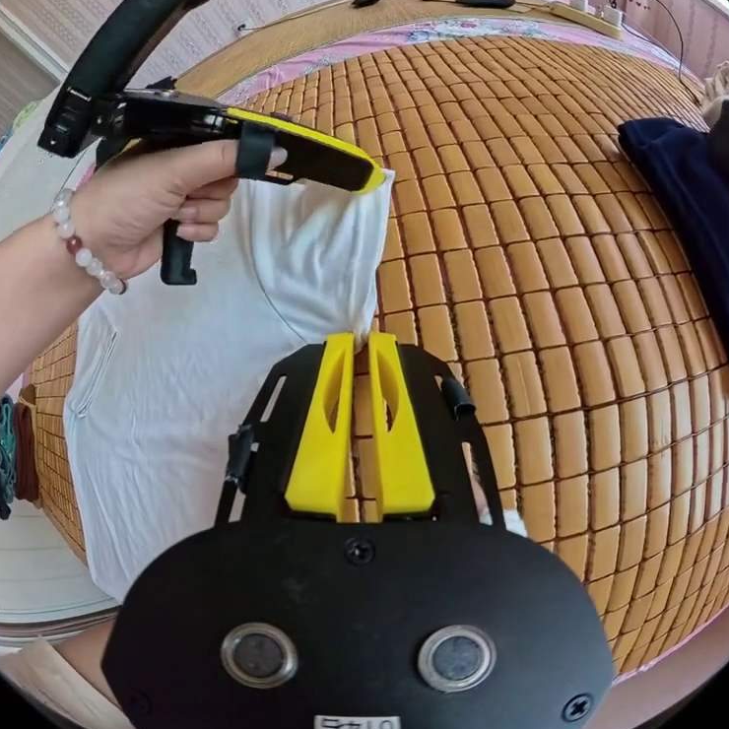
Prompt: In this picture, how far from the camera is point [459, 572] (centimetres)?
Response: ~4.3 cm

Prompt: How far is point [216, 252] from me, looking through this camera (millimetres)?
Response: ~239 mm

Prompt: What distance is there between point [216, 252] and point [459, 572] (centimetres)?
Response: ~29.8 cm

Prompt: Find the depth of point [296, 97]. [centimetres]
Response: ~27.2 cm

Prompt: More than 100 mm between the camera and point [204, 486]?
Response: Yes

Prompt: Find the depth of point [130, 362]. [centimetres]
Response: ~25.4 cm

